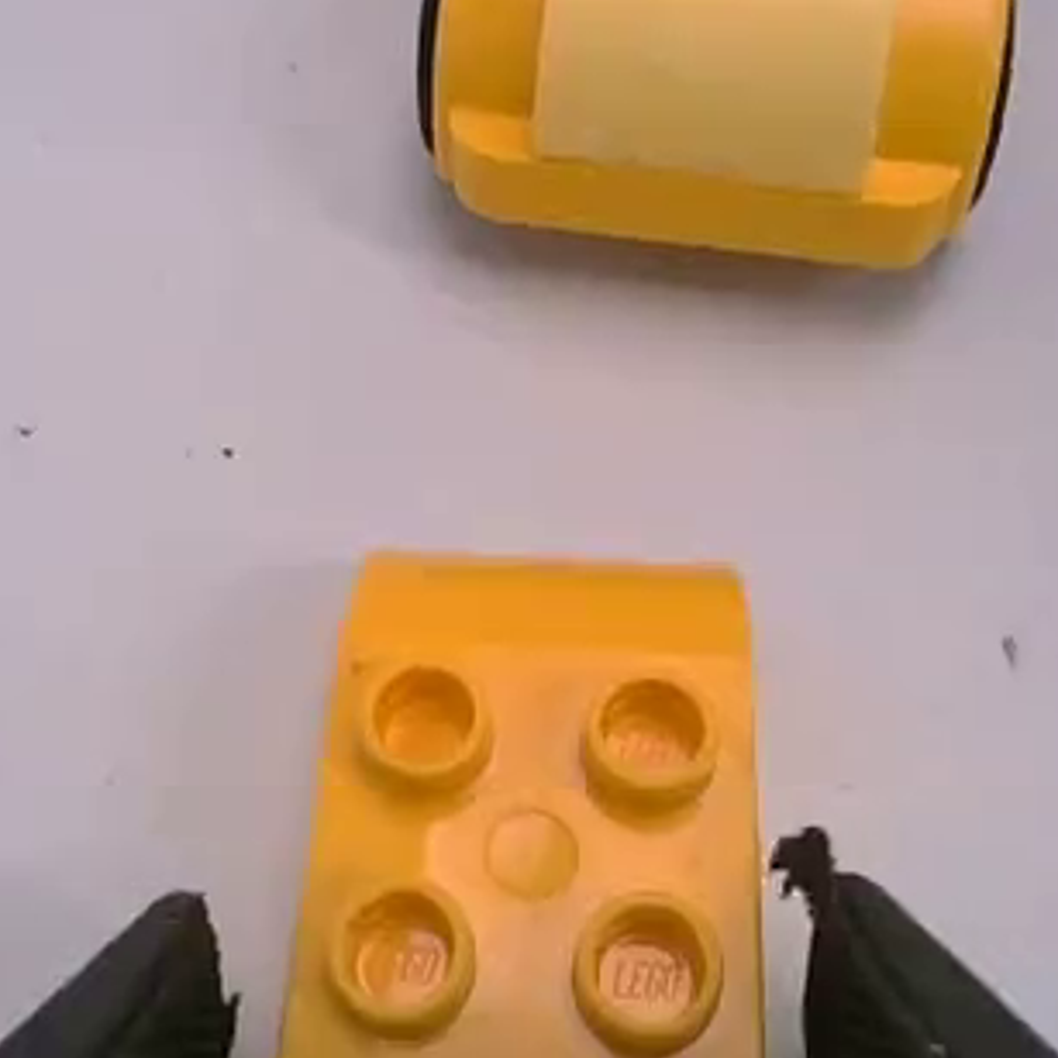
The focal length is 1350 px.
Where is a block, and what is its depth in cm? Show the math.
Position in the image: (535, 856)
Opposite edges: (301, 918), (756, 918)
Size in pixels = 756 - 301 = 455 px
Physical size ~ 2.8 cm
Distance = focal length * physical size / size in pixels = 1350 * 2.8 / 455 = 8.3 cm
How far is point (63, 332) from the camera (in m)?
0.148
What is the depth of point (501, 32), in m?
0.134
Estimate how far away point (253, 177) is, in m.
0.161
